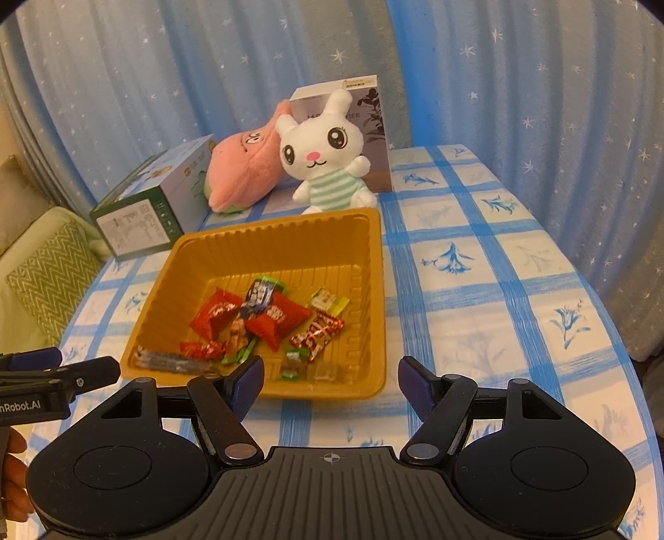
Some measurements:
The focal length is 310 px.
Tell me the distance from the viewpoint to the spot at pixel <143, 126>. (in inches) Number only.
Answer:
28.7
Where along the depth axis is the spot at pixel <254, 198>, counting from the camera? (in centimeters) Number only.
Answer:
52.6
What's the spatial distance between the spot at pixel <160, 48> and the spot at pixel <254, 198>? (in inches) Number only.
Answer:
21.6
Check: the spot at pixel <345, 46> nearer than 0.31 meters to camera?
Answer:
no
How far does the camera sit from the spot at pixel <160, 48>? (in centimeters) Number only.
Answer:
52.7
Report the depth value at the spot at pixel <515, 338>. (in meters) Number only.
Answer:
0.271
